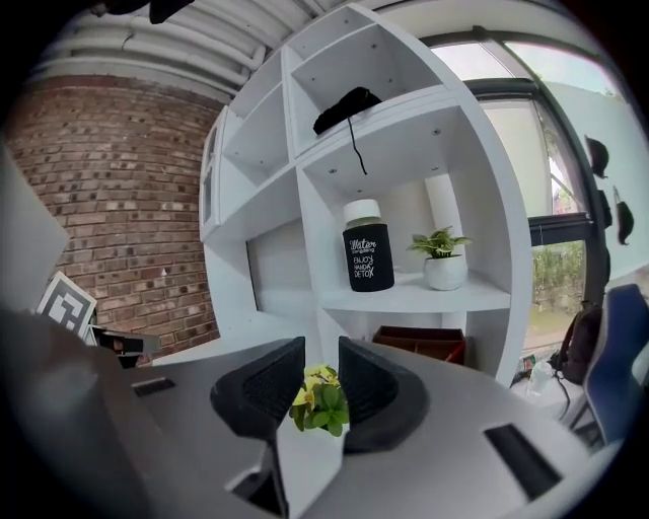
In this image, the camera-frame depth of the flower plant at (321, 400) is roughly 6.6 inches.
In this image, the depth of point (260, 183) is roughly 24.7 inches.
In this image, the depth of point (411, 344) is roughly 10.6 inches.
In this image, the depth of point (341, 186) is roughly 12.2 inches.
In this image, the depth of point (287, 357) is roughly 3.2 inches.
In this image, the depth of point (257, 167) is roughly 24.3 inches.
